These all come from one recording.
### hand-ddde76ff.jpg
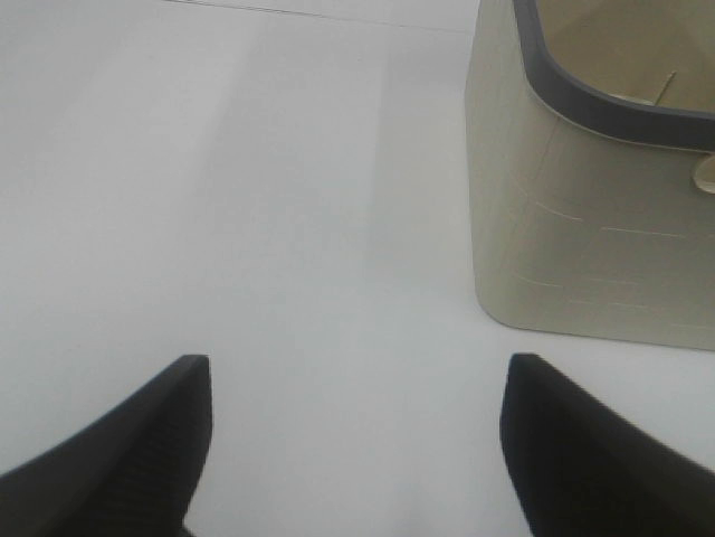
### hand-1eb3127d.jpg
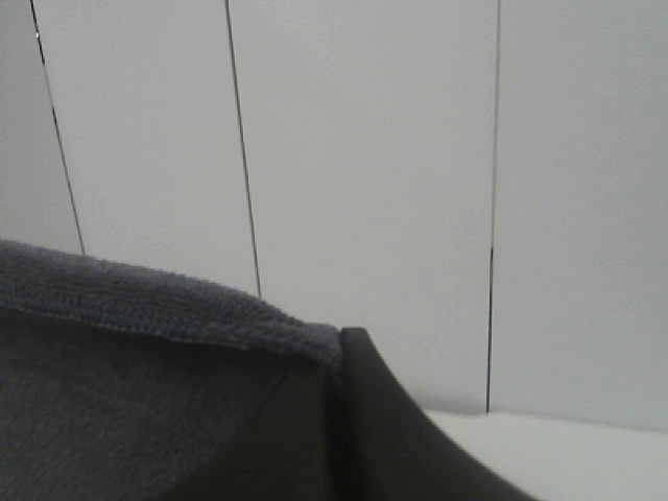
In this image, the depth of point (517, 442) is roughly 81.1 cm.
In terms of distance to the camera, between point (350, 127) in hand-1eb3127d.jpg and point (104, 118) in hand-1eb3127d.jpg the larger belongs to point (104, 118) in hand-1eb3127d.jpg.
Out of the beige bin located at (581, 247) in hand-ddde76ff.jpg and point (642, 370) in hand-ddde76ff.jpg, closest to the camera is the beige bin located at (581, 247) in hand-ddde76ff.jpg.
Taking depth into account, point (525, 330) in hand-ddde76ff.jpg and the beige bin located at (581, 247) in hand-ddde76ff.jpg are 10.4 cm apart.
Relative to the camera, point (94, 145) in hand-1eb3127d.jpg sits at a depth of 92.8 cm.
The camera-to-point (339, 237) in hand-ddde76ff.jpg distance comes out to 45.3 cm.
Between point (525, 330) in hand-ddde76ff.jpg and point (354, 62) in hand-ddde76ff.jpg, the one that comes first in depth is point (525, 330) in hand-ddde76ff.jpg.
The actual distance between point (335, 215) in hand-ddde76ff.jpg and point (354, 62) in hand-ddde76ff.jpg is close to 22.5 cm.
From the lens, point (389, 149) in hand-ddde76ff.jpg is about 52.5 cm away.
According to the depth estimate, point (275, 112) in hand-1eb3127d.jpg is 80.6 cm from the camera.
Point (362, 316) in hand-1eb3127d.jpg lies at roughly 88.2 cm from the camera.
